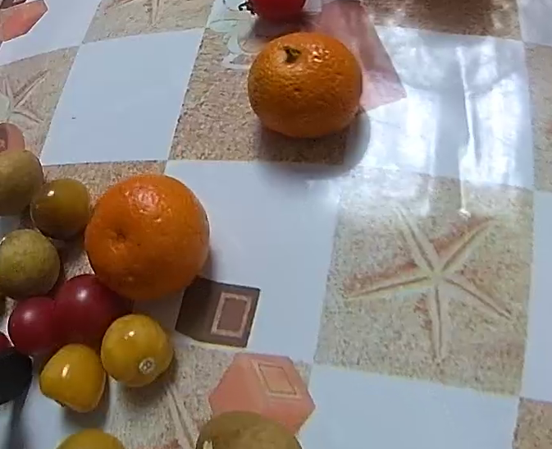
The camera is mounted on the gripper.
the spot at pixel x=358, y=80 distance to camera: 15.5 cm.
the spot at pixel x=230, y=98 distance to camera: 18.7 cm.
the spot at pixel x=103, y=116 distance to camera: 19.9 cm.
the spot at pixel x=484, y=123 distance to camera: 16.2 cm.
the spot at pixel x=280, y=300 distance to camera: 15.3 cm.
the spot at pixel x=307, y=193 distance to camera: 16.5 cm.
